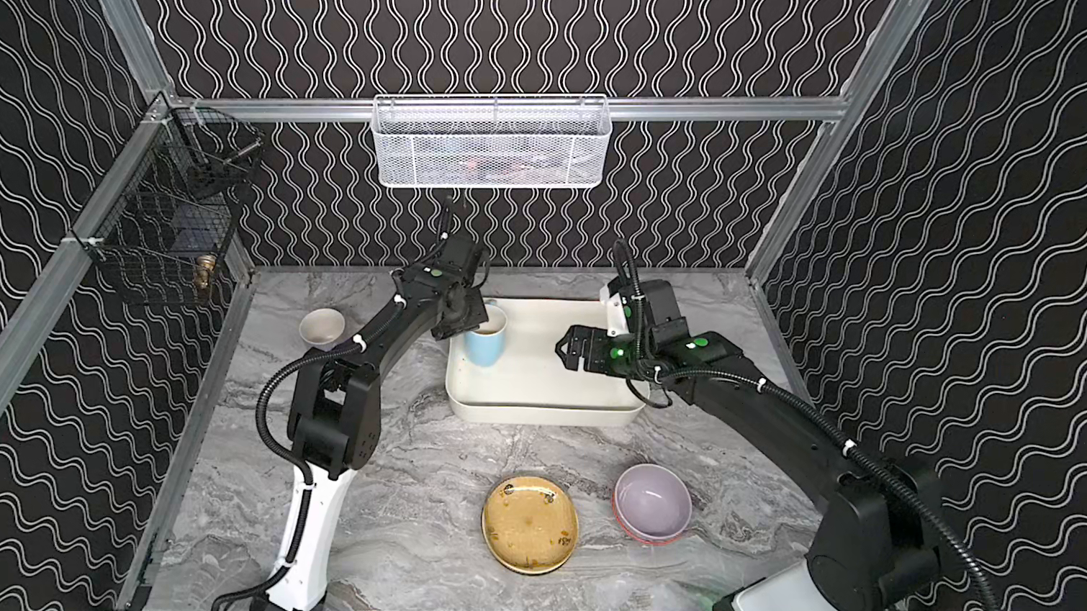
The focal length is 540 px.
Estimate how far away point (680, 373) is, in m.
0.604
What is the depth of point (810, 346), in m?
1.071
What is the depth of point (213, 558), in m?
0.839
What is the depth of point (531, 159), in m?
0.973
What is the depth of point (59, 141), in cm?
71.3
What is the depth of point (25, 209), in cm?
65.6
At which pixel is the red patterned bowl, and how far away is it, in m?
(628, 530), 0.803 m
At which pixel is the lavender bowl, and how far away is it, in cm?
(652, 501), 85.7 cm
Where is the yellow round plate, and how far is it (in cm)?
(530, 524), 84.7 cm
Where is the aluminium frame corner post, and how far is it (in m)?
(136, 34), 0.836 m
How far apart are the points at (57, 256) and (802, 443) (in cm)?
88.4
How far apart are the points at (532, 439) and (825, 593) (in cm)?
52.5
